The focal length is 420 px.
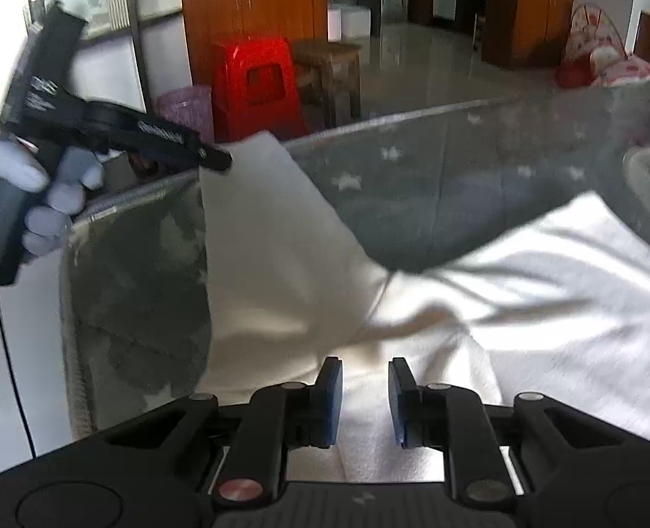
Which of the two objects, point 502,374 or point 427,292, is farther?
point 427,292

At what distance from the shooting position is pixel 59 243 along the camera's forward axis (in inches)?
10.01

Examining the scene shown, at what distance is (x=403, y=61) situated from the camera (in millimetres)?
2978

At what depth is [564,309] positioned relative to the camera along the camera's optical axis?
0.212 meters

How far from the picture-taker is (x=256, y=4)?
1.689 m

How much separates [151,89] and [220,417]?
1.831 meters

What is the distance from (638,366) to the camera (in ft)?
0.591

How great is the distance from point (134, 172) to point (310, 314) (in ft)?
5.514

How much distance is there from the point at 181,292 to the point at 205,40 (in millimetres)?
1793

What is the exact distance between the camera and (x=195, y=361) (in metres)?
0.215

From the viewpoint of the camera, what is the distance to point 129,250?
29.0 cm

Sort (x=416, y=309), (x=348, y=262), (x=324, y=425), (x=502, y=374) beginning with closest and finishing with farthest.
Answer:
(x=324, y=425) → (x=502, y=374) → (x=416, y=309) → (x=348, y=262)

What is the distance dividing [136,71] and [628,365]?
1.795 meters

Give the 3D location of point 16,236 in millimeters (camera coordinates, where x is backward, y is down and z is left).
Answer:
(-222, -18, 204)

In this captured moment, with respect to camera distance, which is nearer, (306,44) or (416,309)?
(416,309)

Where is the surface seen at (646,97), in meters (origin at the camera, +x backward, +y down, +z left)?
(-0.586, -0.327, -0.610)

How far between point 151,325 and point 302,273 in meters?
0.097

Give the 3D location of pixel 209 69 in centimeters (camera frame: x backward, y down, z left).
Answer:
(-170.7, -87.0, 53.7)

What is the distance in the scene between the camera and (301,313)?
0.220 meters

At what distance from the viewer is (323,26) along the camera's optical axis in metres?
1.953

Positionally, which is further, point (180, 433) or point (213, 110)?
point (213, 110)

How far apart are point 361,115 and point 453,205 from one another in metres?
1.938

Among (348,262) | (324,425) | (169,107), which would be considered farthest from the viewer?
(169,107)
